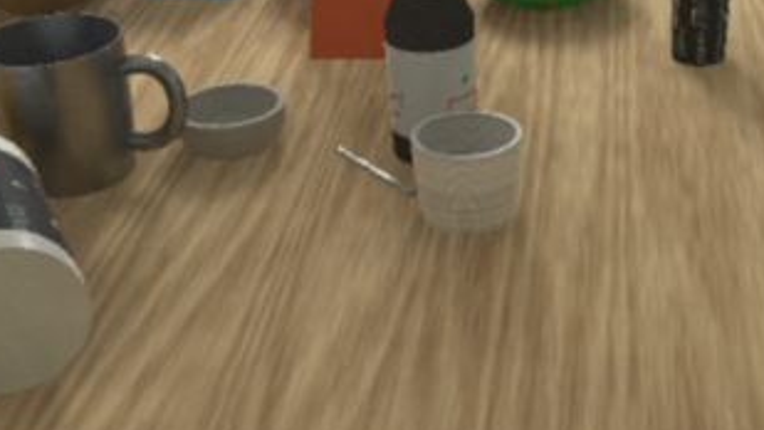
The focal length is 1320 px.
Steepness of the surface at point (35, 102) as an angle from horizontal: 87°
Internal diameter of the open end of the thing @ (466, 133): 4.6cm
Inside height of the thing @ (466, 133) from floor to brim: 3.7cm
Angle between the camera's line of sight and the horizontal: 28°
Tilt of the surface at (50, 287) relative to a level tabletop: 90°
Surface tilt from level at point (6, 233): 15°
